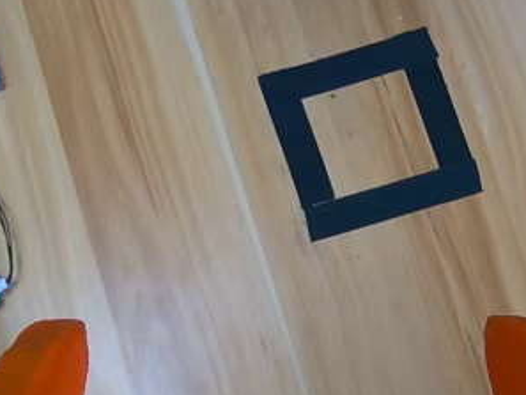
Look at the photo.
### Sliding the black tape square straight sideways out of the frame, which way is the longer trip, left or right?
left

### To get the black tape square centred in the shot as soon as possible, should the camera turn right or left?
right

